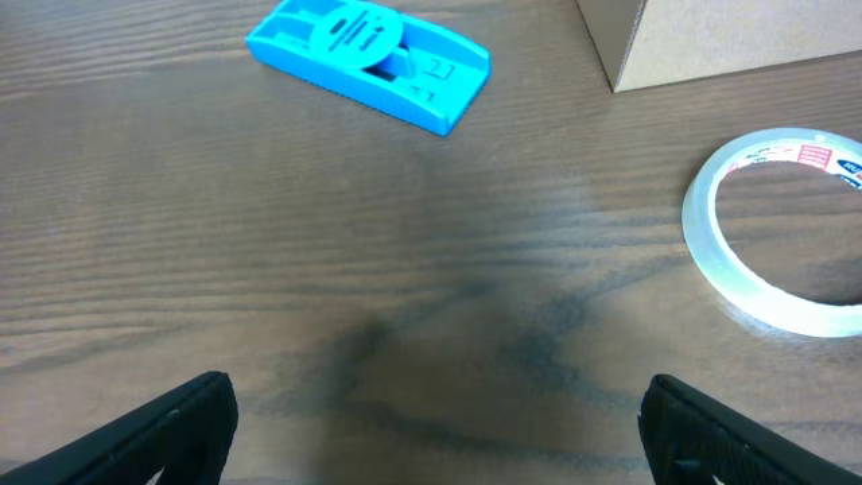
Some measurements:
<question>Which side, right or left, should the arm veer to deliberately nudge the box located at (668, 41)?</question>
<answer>Right</answer>
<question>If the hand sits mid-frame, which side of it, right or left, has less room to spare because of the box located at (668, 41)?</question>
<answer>Right</answer>
